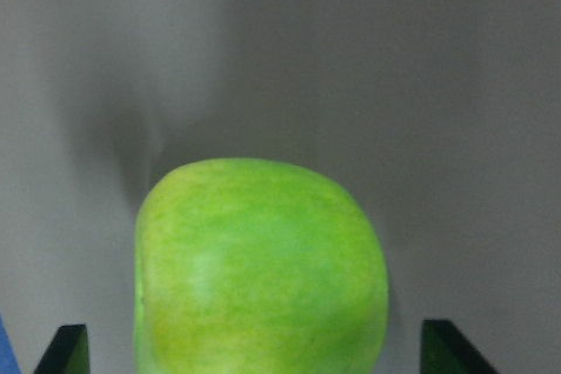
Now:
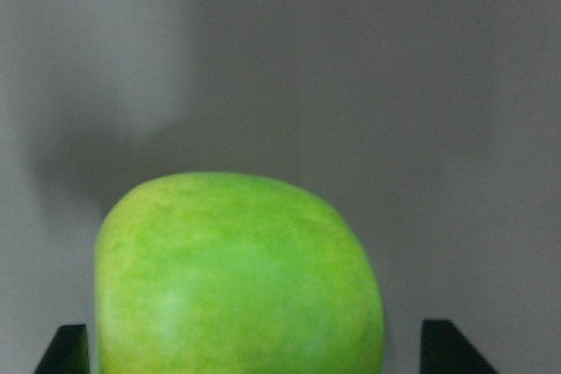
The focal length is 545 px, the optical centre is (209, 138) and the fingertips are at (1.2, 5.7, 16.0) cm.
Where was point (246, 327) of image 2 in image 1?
[268, 282]
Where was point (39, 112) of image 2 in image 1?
[86, 107]
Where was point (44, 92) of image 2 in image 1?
[91, 89]
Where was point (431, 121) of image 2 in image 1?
[434, 115]
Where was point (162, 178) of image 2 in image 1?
[197, 162]
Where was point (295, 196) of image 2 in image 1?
[312, 178]
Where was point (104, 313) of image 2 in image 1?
[148, 271]
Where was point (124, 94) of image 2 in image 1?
[161, 91]
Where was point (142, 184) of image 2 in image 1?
[180, 167]
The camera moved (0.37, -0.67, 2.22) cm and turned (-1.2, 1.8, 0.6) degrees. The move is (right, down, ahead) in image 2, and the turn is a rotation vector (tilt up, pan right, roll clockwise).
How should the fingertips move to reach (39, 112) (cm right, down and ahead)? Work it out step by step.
Match in image 1: (86, 107)
Lens distortion: small
Without the rotation = (86, 107) rotated by (1.2, -1.8, -0.6) degrees = (67, 97)
Parallax in x = 67 − 39 = 28 px
Pixels from centre = 67 − 209 = -142 px
Depth = (focal length × move right − pixels from centre × move ahead) / parallax = (545 × 0.37 − (-142) × 2.22) / 28 = (201.65 − (-315.24)) / 28 = 516.89 / 28 = 18.5 cm
Right of the camera = (x − centre x) × depth / focal length = (39 − 209) × 18.5 / 545 = -5.8 cm
Down from the camera = (y − centre y) × depth / focal length = (112 − 138) × 18.5 / 545 = -0.9 cm
Offset = (right, down, depth) − fingertips = (-5.8, -0.9, 18.5) − (1.2, 5.7, 16.0) = (-7.0, -6.6, 2.5) cm
Between the fingers? no
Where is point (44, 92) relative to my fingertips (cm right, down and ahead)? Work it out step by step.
Match in image 1: (91, 89)
Lens distortion: small
Without the rotation = (91, 89) rotated by (1.2, -1.8, -0.6) degrees = (72, 78)
Parallax in x = 72 − 44 = 28 px
Pixels from centre = 72 − 209 = -137 px
Depth = (focal length × move right − pixels from centre × move ahead) / parallax = (545 × 0.37 − (-137) × 2.22) / 28 = (201.65 − (-304.14)) / 28 = 505.79 / 28 = 18.1 cm
Right of the camera = (x − centre x) × depth / focal length = (44 − 209) × 18.1 / 545 = -5.5 cm
Down from the camera = (y − centre y) × depth / focal length = (92 − 138) × 18.1 / 545 = -1.5 cm
Offset = (right, down, depth) − fingertips = (-5.5, -1.5, 18.1) − (1.2, 5.7, 16.0) = (-6.7, -7.2, 2.1) cm
Between the fingers? no
